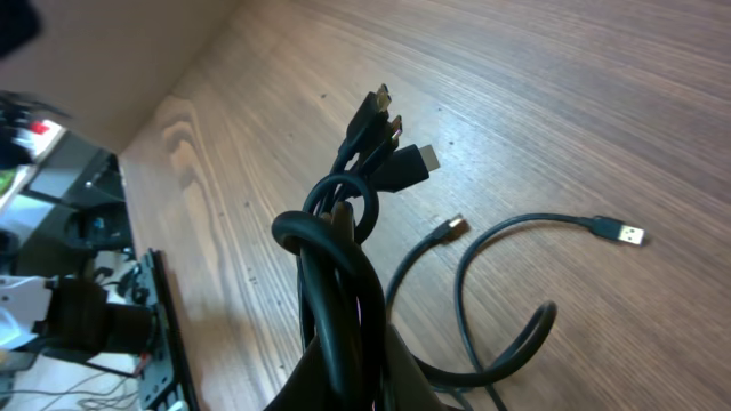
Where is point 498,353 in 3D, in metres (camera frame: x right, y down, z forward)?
(0.107, 0.117, 0.289)

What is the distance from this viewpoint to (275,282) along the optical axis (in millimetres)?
445

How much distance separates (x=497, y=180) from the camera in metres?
0.340

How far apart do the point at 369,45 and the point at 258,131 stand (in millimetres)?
215

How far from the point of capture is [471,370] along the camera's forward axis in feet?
0.967

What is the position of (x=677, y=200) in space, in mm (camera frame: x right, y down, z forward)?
(226, -3, 262)

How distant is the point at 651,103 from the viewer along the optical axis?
11.56 inches

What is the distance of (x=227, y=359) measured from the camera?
0.442m

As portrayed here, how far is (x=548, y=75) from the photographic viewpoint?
0.350m

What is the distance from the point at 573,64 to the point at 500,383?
0.944 feet

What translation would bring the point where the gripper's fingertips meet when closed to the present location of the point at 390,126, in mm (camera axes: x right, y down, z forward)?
(11, -66, 50)

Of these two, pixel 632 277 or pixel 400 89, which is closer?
pixel 632 277

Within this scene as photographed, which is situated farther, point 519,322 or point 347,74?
point 347,74

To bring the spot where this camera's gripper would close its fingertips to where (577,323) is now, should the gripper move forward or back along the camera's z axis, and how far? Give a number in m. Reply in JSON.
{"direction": "forward", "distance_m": 0.173}

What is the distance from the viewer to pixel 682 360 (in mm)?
231

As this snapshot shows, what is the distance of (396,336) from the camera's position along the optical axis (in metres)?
0.083

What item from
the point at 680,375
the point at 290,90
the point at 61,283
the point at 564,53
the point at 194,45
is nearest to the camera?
the point at 680,375

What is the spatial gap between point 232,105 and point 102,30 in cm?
32.2

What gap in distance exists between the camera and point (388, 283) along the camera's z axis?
362mm

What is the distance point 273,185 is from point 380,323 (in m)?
0.449

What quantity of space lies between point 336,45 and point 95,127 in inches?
23.94

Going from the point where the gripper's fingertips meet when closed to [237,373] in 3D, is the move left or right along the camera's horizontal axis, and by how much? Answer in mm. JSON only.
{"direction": "left", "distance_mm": 144}

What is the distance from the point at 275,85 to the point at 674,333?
1.882 ft

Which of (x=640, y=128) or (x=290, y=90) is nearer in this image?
(x=640, y=128)

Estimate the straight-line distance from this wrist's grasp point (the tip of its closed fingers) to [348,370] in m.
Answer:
0.026

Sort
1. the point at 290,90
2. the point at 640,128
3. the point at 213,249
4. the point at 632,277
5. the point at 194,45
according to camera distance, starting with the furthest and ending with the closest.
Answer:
the point at 194,45 → the point at 290,90 → the point at 213,249 → the point at 640,128 → the point at 632,277

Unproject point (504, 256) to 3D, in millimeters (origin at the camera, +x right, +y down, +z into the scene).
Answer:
(121, 44, 313)
